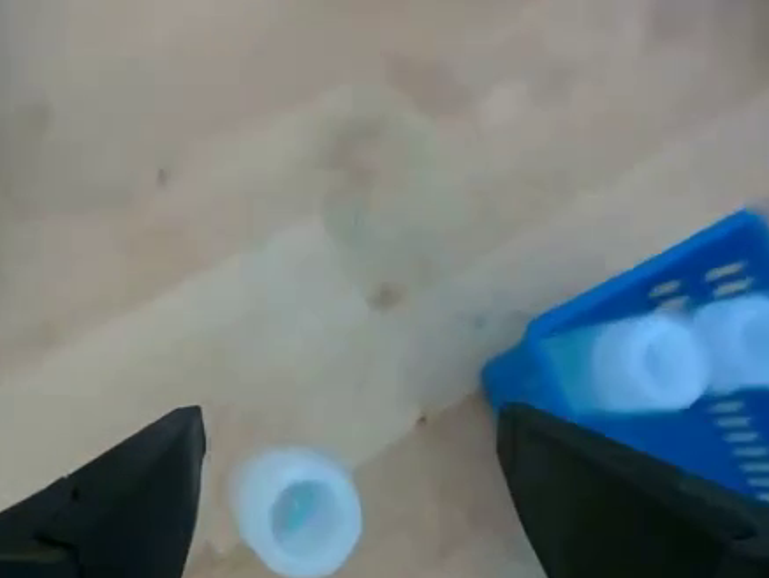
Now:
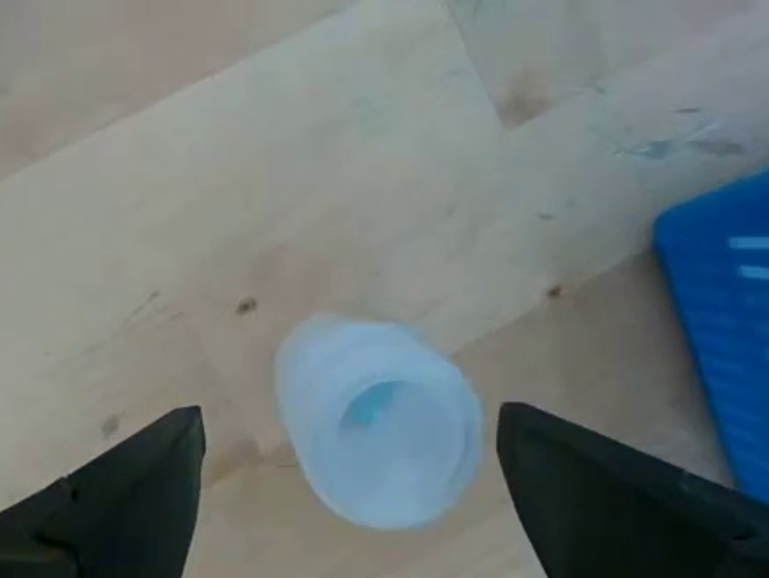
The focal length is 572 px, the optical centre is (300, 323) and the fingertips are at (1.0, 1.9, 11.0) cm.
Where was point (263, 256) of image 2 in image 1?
[216, 409]
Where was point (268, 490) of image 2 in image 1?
out of view
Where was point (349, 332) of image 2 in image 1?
[278, 457]
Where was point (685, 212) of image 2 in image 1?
[496, 363]
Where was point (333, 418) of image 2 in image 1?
[270, 504]
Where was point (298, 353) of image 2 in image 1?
[243, 475]
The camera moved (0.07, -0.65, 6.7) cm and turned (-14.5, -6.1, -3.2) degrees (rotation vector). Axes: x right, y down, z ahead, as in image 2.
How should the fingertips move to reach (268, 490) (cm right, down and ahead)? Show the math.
Same point in image 1: out of view, so can't triangulate
Estimated depth ≈ 15.6 cm
Right of the camera = (x − centre x) × depth / focal length = (268 − 300) × 15.6 / 572 = -0.9 cm
Down from the camera = (y − centre y) × depth / focal length = (490 − 323) × 15.6 / 572 = 4.6 cm
From the fingertips = (right, down, depth) − fingertips = (-0.9, 4.6, 15.6) − (1.0, 1.9, 11.0) = (-1.9, 2.7, 4.6) cm
Would the fingertips close on that exact spot? no
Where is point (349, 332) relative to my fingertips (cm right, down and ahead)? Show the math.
Same point in image 1: (278, 457)
Lens distortion: small, but the point shifts too little to triangulate reliably
Estimated depth ≈ 14.2 cm
Right of the camera = (x − centre x) × depth / focal length = (349 − 300) × 14.2 / 572 = 1.2 cm
Down from the camera = (y − centre y) × depth / focal length = (332 − 323) × 14.2 / 572 = 0.2 cm
From the fingertips = (right, down, depth) − fingertips = (1.2, 0.2, 14.2) − (1.0, 1.9, 11.0) = (0.2, -1.7, 3.2) cm
Would the fingertips close on that exact spot? no
